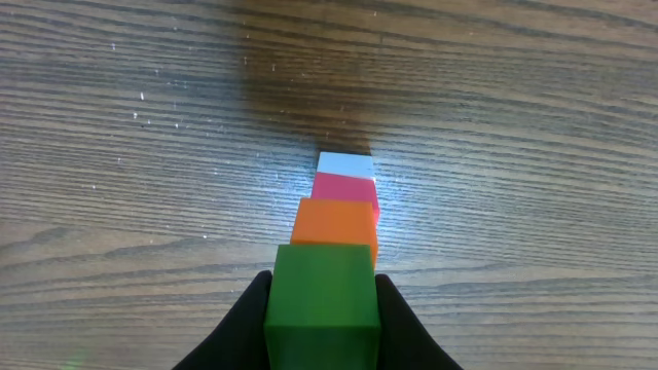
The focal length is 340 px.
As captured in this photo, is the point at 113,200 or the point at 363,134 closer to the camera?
the point at 363,134

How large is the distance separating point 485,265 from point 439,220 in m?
0.043

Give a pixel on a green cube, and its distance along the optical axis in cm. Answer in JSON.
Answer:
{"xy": [321, 307], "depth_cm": 8.1}

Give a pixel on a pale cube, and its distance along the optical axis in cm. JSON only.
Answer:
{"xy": [344, 163], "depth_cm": 15.8}

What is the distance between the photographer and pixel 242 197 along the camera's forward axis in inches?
7.13

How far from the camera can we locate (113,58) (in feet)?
0.501

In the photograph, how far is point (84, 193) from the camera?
18.4 cm

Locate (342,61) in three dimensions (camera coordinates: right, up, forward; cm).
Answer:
(0.7, 5.7, 15.0)

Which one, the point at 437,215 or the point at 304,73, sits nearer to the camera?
the point at 304,73

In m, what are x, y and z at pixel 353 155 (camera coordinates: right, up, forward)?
(0.013, 0.016, 0.167)

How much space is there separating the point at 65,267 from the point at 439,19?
0.251 m

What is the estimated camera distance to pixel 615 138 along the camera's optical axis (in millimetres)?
159

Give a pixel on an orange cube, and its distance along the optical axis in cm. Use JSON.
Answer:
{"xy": [336, 223], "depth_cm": 10.9}

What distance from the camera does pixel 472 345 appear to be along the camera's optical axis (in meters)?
0.221

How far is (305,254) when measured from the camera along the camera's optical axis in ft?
0.310

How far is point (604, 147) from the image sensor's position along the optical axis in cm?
16.1

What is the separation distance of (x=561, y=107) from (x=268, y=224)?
15.6cm

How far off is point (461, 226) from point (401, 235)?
0.033 meters

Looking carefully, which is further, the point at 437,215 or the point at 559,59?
the point at 437,215

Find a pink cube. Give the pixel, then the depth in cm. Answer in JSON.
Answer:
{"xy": [345, 189], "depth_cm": 13.6}

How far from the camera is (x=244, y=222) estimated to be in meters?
0.188
